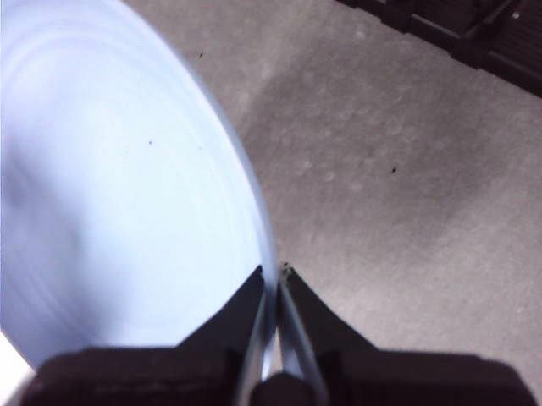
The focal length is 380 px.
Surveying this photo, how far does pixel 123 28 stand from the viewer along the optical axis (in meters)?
0.138

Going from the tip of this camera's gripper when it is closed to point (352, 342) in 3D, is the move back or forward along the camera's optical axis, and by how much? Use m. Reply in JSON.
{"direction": "back", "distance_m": 0.050}

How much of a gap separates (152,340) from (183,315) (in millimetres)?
26

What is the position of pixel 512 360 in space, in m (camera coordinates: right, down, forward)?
(0.185, 0.125, 0.301)

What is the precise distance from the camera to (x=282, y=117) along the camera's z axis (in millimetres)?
353

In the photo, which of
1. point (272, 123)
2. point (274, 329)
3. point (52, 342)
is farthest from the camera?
point (272, 123)

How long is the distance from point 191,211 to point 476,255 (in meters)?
0.247

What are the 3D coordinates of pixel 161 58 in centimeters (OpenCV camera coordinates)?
(-4.1, -5.0, 13.5)

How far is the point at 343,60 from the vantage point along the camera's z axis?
339 mm

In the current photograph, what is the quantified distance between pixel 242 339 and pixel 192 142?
8.8 centimetres

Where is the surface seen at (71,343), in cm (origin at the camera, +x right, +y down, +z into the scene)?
(-10.9, 7.5, 20.2)

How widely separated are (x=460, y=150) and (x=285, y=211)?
0.510 ft

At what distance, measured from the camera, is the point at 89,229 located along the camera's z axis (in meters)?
0.194

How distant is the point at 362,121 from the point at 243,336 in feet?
0.922

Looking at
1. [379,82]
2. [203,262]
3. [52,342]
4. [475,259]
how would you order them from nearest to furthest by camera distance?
[203,262]
[52,342]
[475,259]
[379,82]

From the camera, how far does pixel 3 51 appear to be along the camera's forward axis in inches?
6.66

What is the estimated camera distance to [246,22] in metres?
0.362

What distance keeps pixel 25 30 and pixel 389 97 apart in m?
0.263

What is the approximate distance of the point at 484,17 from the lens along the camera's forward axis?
0.943 ft

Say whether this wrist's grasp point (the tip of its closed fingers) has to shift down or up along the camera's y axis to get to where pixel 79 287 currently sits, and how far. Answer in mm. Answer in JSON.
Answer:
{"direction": "down", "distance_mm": 20}

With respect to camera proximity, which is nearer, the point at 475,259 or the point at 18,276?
the point at 18,276

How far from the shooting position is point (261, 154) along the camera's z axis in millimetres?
359

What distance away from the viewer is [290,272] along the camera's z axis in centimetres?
12.4

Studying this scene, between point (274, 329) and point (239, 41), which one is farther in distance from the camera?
point (239, 41)

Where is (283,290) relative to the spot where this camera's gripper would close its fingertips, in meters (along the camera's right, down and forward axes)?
(0.002, 0.000, -0.024)

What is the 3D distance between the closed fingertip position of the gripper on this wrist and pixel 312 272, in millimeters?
218
